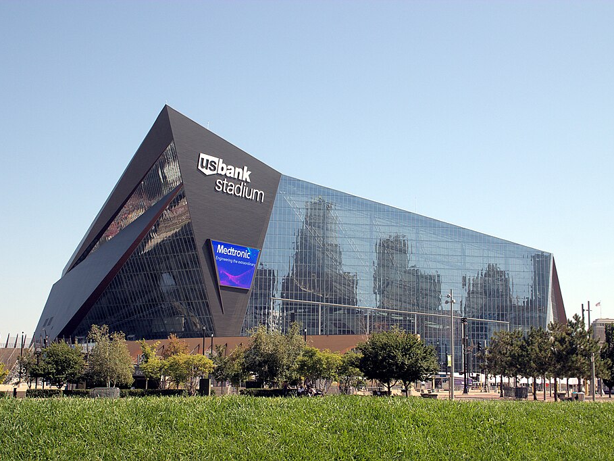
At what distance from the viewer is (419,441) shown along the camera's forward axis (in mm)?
18913

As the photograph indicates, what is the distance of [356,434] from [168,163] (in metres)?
63.3

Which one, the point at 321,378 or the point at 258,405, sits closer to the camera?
the point at 258,405

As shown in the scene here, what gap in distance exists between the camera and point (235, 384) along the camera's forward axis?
56.0 meters

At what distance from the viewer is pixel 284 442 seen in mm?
17775

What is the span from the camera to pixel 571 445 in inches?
845

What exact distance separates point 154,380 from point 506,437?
43.9 metres

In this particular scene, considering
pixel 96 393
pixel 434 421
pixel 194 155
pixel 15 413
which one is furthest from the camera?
pixel 194 155

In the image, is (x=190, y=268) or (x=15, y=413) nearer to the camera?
(x=15, y=413)

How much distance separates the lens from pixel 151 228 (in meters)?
78.0

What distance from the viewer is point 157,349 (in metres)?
73.6

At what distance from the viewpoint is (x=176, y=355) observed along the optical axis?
53.1 metres

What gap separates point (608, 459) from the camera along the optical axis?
21.7 meters

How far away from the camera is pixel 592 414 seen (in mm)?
24056

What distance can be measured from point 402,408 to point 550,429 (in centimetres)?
562

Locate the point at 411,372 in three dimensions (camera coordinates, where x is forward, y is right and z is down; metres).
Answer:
(49.44, 7.99, 10.86)

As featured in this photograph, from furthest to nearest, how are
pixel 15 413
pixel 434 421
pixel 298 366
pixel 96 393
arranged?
pixel 298 366 → pixel 96 393 → pixel 434 421 → pixel 15 413

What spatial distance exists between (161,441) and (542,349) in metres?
50.2

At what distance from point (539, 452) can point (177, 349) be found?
48.3m

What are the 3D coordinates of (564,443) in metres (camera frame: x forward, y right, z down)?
(21.41, 8.49, 7.03)

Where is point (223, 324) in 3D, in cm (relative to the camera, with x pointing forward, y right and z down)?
(7808, -1015, 1141)

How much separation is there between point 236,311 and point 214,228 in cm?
1093

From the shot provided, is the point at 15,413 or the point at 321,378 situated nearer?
the point at 15,413
